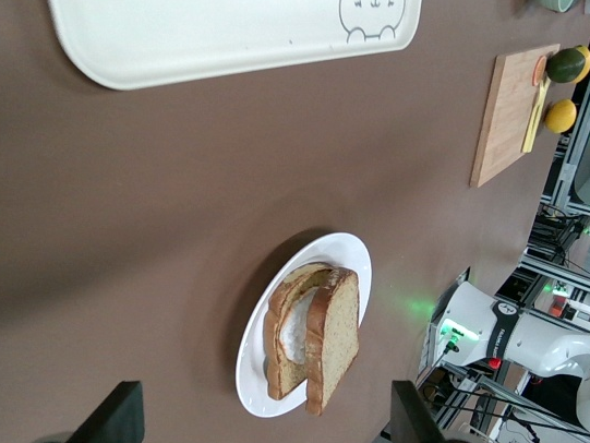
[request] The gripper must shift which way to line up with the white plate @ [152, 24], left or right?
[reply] Left.
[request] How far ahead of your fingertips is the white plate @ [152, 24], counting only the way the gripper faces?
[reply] Roughly 11.4 cm.
